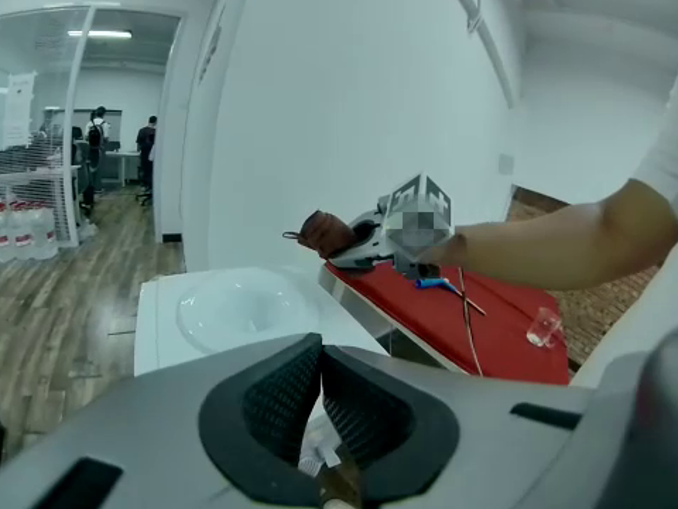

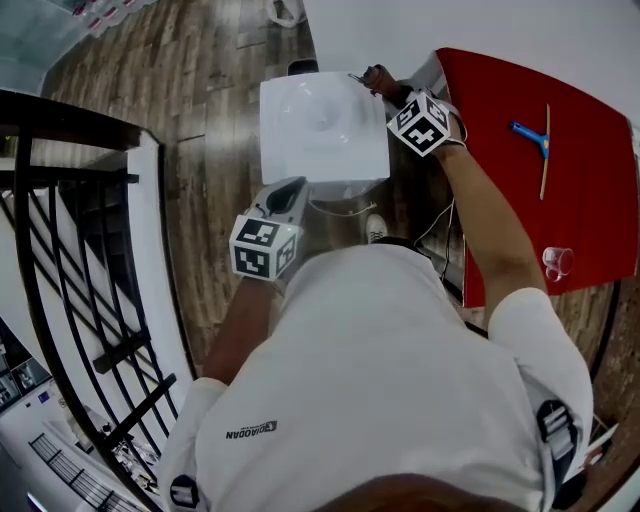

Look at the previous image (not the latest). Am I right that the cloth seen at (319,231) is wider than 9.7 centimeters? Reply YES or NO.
NO.

